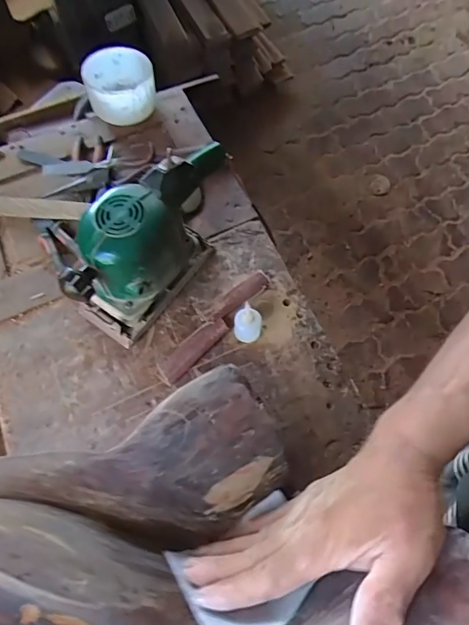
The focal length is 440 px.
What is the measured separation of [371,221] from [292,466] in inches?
46.63

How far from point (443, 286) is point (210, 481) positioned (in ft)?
4.399

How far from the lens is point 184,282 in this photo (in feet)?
2.266

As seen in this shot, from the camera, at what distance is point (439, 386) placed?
310mm

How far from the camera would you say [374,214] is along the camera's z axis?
1565 mm

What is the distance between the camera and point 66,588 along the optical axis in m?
0.271

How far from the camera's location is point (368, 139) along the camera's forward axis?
1726 mm

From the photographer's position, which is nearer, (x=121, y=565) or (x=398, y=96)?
(x=121, y=565)

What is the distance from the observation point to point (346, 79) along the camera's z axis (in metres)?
1.837

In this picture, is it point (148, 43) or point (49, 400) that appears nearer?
point (49, 400)

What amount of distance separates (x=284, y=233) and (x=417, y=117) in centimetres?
76.2

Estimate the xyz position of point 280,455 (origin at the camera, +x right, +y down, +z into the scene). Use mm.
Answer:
(39, 121, 372)

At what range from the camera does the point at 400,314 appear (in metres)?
1.424

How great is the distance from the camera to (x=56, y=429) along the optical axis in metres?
0.616

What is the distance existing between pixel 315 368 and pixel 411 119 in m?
1.516

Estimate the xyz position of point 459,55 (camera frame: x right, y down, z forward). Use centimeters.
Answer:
(98.3, -112.2, 192.2)

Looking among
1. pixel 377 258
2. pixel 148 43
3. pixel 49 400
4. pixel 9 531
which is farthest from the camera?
pixel 148 43

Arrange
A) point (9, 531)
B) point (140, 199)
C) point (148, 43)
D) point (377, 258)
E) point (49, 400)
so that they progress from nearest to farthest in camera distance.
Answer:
point (9, 531) → point (140, 199) → point (49, 400) → point (377, 258) → point (148, 43)

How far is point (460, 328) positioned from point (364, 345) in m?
1.057

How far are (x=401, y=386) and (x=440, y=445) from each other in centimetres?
109.8

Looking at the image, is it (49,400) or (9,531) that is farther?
(49,400)

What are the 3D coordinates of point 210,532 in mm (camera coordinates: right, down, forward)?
(-19, 175, 350)

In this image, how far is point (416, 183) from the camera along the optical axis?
1.626 metres
